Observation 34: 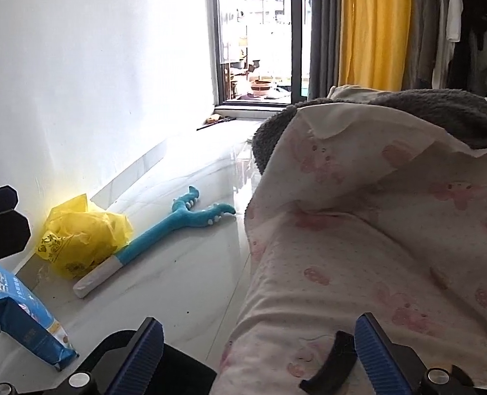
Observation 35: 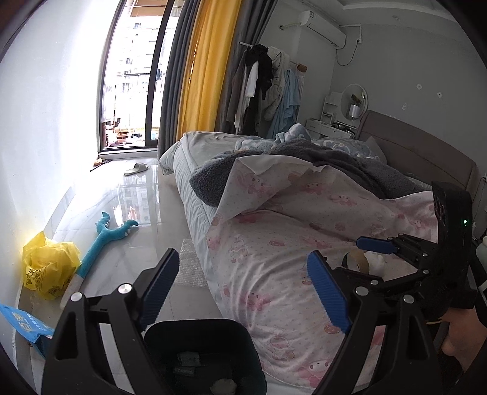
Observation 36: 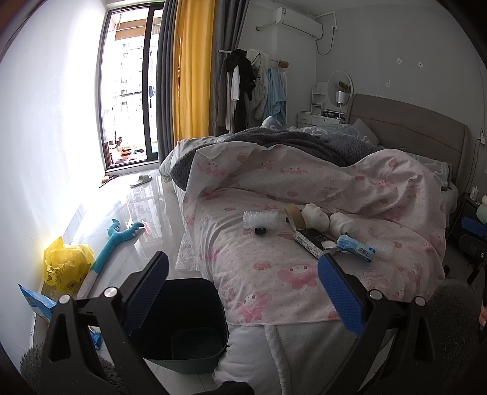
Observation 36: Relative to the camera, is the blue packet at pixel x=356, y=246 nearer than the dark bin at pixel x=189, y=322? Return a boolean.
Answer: True
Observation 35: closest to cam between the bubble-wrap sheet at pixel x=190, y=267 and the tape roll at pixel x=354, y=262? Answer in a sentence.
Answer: The bubble-wrap sheet at pixel x=190, y=267 and the tape roll at pixel x=354, y=262 differ in depth, and the closer of them is the tape roll.
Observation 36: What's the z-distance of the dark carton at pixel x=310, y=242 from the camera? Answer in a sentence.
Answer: The camera sees the dark carton at pixel x=310, y=242 at a depth of 11.6 inches.
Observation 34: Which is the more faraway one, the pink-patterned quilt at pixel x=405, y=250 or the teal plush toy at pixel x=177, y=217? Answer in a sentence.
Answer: Comparing the pink-patterned quilt at pixel x=405, y=250 with the teal plush toy at pixel x=177, y=217, the object at greater depth is the teal plush toy.
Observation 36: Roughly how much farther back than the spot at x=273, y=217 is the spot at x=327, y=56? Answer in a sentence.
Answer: How much farther the spot at x=327, y=56 is than the spot at x=273, y=217 from the camera: 61.6 inches.
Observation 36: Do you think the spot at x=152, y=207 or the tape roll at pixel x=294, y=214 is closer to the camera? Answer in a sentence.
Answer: Comparing the spot at x=152, y=207 and the tape roll at pixel x=294, y=214, the smaller distance from the camera belongs to the tape roll at pixel x=294, y=214.
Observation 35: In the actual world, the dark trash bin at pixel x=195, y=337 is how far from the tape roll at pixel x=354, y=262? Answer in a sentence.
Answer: The straight-line distance between the dark trash bin at pixel x=195, y=337 and the tape roll at pixel x=354, y=262 is 15.1 inches.
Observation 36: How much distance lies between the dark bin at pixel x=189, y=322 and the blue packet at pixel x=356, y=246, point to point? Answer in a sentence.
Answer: The 3D distance between the dark bin at pixel x=189, y=322 and the blue packet at pixel x=356, y=246 comes to 21.8 inches.
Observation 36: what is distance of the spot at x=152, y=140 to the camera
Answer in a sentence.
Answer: Relative to the camera, the spot at x=152, y=140 sits at a depth of 80.9 inches.
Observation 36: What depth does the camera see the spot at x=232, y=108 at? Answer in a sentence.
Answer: The range from the camera to the spot at x=232, y=108 is 70.1 inches.
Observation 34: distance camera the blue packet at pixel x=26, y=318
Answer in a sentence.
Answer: Looking through the camera, the blue packet at pixel x=26, y=318 is about 19.5 inches away.
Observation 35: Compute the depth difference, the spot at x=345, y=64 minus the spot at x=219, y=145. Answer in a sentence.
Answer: Along the viewing axis, the spot at x=345, y=64 lies beyond the spot at x=219, y=145 by 39.3 inches.
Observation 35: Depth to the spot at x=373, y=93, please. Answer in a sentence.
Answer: In camera coordinates, the spot at x=373, y=93 has a depth of 65.3 inches.
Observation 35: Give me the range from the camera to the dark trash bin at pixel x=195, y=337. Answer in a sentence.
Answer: The dark trash bin at pixel x=195, y=337 has a depth from the camera of 13.7 inches.
